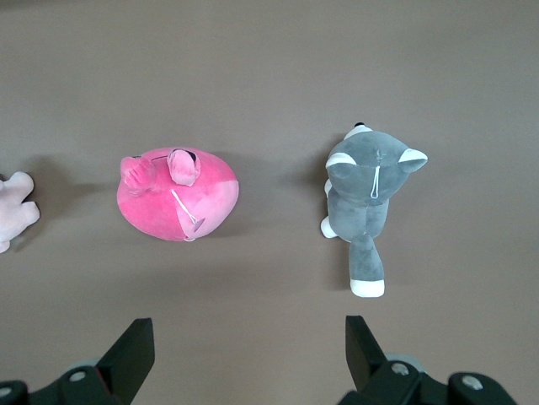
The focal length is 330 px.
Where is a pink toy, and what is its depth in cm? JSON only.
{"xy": [177, 191], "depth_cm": 45.6}
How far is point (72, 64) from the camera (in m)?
0.589
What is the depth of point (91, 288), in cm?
61.6
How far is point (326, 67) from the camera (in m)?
0.595
